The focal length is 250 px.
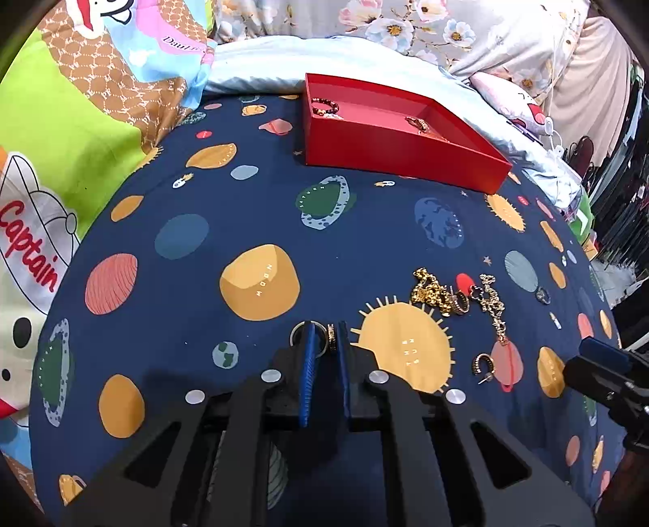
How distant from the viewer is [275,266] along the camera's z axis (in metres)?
0.147

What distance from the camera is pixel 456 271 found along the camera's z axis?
17.0cm

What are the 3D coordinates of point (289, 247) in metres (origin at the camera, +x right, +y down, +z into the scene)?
(-0.022, -0.010, 0.156)

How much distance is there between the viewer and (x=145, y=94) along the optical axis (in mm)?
212

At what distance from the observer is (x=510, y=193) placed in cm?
28.0

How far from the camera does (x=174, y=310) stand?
0.119 metres

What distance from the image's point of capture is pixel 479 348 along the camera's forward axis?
13.4cm

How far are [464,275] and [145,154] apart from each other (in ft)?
1.142

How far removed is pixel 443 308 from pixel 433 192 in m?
0.128

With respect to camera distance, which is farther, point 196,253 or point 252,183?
point 252,183

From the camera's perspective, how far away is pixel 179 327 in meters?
0.114

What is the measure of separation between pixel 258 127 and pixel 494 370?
1.085ft

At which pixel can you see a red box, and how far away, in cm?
(405, 158), 21.4 cm

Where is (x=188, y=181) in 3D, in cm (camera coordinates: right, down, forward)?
(-11.8, -7.2, 18.6)

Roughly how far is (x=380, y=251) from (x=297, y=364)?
104 mm

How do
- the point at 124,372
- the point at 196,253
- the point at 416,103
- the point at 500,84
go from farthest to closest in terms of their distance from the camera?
the point at 500,84
the point at 416,103
the point at 196,253
the point at 124,372

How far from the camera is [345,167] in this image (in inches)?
8.68

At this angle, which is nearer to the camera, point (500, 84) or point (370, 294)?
point (370, 294)

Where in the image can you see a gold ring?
(332,336)
